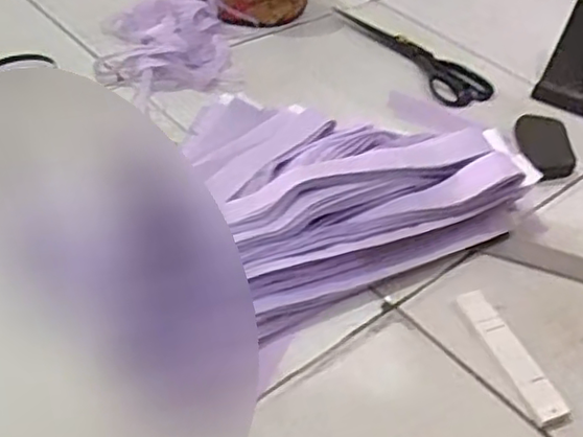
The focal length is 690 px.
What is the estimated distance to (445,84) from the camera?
2.593ft

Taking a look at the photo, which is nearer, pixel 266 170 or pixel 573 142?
pixel 266 170

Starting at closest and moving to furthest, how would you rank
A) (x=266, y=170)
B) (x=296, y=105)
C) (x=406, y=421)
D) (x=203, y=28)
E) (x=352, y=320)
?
(x=406, y=421) < (x=352, y=320) < (x=266, y=170) < (x=296, y=105) < (x=203, y=28)

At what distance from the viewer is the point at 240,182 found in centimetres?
60.0

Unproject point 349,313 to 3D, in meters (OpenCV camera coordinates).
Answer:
(0.045, 0.073, 0.535)

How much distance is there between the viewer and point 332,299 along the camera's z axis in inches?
20.91

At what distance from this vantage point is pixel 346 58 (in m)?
0.826

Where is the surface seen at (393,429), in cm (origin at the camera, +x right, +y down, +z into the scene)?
(6.9, 14.2, 46.9)

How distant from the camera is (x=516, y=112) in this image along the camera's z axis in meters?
0.782

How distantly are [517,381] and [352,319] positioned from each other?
0.127 m

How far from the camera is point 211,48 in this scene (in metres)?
0.790

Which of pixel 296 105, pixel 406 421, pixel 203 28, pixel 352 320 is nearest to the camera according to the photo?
pixel 406 421

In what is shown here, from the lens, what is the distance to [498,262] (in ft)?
1.933

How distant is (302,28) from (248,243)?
433mm

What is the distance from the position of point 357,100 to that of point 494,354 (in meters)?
0.331

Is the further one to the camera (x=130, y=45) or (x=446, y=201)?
(x=130, y=45)

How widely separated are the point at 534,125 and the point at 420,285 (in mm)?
273

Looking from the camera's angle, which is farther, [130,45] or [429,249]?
[130,45]

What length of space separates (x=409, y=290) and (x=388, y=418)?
0.388 feet

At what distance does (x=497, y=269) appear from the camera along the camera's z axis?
0.584 m

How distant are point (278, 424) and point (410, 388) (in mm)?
102

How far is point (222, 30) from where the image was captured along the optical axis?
82.8cm

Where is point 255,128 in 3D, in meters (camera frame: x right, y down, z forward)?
(-0.036, -0.090, 0.686)
